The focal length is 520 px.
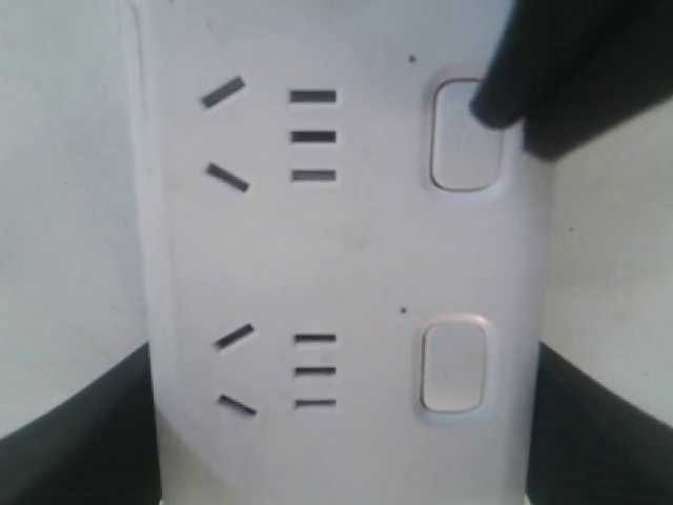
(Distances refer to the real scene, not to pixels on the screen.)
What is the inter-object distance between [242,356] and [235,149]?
0.033 meters

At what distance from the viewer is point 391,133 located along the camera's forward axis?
0.075 metres

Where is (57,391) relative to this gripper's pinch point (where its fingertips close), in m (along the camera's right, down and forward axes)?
(-0.073, 0.010, 0.016)

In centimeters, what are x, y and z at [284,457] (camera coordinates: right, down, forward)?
(-0.7, 3.0, 7.0)

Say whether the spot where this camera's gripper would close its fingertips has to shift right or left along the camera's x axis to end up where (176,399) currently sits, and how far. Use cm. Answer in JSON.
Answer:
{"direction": "left", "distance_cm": 2.7}

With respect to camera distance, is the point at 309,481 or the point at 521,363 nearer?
the point at 309,481

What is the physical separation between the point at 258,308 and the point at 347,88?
0.036 metres

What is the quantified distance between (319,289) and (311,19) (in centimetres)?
3.9

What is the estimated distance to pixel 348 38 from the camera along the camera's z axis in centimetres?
7.2

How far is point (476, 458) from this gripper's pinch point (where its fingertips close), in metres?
0.039

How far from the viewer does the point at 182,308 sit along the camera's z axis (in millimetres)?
81

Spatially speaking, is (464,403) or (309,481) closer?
(309,481)

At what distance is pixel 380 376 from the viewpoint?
8.4cm

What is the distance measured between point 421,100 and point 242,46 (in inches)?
1.03

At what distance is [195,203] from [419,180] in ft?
0.110

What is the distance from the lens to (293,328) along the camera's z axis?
82mm

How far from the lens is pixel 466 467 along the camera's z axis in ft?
0.221

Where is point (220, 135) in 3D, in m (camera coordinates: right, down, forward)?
(-0.017, -0.014, 0.075)

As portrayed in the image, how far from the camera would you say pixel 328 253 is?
0.079 metres

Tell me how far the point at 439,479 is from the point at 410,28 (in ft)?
0.194

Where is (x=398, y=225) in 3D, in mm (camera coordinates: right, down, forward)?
(10, -1, 78)

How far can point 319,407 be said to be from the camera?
0.276 ft

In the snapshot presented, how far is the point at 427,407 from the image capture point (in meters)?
0.086
